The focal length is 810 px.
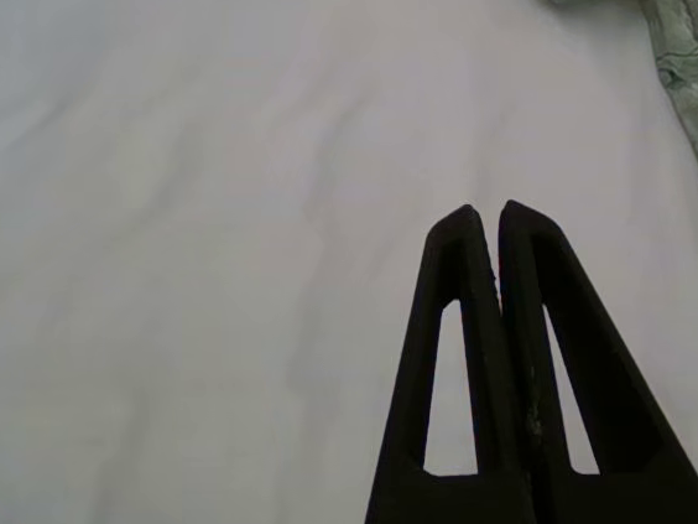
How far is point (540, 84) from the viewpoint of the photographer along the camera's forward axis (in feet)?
1.155

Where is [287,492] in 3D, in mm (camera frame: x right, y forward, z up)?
(-22, 296, -84)

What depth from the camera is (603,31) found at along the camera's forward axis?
35.9 centimetres

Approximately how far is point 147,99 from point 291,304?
0.404 ft

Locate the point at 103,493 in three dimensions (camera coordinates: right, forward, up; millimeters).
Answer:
(-90, 304, -86)

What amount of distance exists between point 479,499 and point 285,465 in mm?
226

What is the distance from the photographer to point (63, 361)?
12.83 inches

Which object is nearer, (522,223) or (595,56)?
(522,223)

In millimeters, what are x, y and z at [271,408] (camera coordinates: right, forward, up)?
(-28, 308, -55)

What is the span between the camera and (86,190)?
0.357 m

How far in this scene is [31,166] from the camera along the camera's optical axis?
365mm

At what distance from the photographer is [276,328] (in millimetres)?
320

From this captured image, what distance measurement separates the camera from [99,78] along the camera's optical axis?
380 millimetres

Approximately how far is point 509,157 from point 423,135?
0.039 metres

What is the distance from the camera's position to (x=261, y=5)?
0.388 meters

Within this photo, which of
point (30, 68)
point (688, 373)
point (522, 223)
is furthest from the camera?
point (30, 68)

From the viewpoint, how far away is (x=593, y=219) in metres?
0.321

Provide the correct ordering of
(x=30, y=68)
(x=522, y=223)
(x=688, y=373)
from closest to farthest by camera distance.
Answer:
(x=522, y=223) < (x=688, y=373) < (x=30, y=68)

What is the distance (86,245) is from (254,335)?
8.5 cm

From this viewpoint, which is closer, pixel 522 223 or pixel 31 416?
pixel 522 223

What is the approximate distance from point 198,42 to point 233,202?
8.8 centimetres

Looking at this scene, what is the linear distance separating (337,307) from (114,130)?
0.442 ft

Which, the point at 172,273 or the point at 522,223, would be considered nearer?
the point at 522,223
